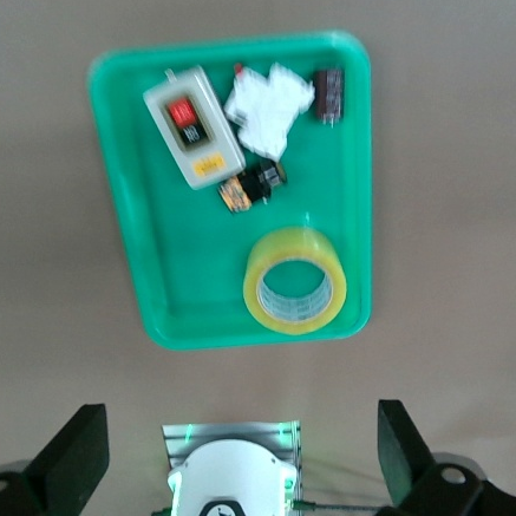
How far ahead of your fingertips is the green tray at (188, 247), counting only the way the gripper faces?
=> Something like 36.1 centimeters.
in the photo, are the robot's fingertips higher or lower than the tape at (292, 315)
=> In the photo, the robot's fingertips appear lower than the tape at (292, 315).
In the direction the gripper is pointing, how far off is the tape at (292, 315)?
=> That'd be 35.0 centimeters.
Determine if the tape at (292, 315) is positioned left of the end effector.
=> No.
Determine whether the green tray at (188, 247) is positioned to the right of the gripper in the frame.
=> No.
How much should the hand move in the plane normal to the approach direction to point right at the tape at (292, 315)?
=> Move the gripper 3.0 centimeters to the right and 5.7 centimeters down.
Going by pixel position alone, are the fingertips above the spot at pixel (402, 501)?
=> Yes.
